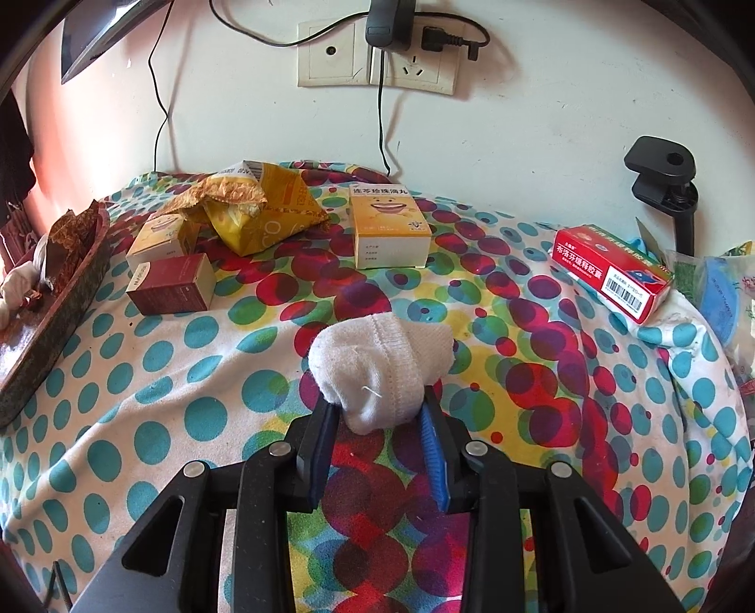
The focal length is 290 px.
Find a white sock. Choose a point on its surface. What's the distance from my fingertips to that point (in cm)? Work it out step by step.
Where the fingertips would meet: pixel (379, 400), depth ≈ 12.9 cm
White sock: pixel (373, 365), depth ≈ 10.6 cm
Forward = object depth - fingertip depth = 10.6 - 12.9 = -2.3 cm
Right of the fingertips ≈ -0.2 cm
Down from the fingertips ≈ -2.0 cm
Total distance = √(forward² + right² + down²) = √((-2.3)² + (-0.2)² + (-2.0)²) = 3.1 cm
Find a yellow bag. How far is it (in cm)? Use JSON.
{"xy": [255, 205], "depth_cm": 15.0}
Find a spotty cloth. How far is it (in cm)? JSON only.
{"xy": [549, 377], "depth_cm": 14.6}
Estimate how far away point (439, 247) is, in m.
0.228
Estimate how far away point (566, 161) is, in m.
0.223
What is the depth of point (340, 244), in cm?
22.2
